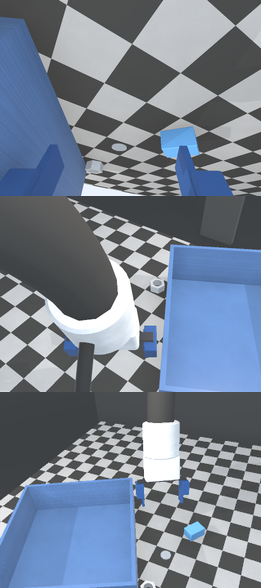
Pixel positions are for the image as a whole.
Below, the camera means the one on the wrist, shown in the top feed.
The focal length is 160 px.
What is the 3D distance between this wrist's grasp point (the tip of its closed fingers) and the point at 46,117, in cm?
6.9

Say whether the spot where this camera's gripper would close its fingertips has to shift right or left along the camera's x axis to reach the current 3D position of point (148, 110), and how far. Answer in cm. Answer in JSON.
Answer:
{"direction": "right", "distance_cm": 2.5}

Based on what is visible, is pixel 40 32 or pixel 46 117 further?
pixel 46 117

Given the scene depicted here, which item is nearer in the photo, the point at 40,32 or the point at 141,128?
the point at 40,32

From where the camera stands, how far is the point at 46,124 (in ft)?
0.44

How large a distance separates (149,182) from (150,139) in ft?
0.67

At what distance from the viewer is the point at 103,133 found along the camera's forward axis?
0.20 m

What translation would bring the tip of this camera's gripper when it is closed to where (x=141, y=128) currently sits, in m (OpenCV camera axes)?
(0.020, -0.005, 0.071)

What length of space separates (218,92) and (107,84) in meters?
0.09

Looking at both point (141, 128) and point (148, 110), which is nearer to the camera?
point (148, 110)

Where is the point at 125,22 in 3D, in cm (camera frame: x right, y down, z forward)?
(-0.3, -4.4, 9.4)

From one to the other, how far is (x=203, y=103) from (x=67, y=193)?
0.20 meters

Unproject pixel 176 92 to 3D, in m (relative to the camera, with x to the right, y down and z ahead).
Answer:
(0.039, -0.005, 0.136)

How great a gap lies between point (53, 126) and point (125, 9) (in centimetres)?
11.8

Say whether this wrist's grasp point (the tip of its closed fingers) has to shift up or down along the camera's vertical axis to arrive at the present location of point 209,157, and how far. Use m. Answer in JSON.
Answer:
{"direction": "down", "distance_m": 0.046}

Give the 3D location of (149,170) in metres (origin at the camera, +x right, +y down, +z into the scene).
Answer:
(0.035, 0.131, 0.294)

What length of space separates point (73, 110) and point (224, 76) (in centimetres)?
13.9

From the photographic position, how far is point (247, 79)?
121 millimetres

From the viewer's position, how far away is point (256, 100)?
13.7 cm

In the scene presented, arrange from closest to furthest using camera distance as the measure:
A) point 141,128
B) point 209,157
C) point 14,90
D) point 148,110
point 14,90, point 148,110, point 141,128, point 209,157

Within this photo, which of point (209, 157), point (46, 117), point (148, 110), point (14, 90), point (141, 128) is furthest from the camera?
point (209, 157)

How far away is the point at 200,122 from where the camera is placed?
16.7cm

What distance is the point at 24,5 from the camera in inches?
3.56

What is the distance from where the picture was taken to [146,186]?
384 millimetres

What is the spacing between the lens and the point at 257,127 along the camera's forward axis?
0.549 feet

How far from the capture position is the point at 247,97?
135 mm

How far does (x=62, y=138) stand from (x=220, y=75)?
0.527 ft
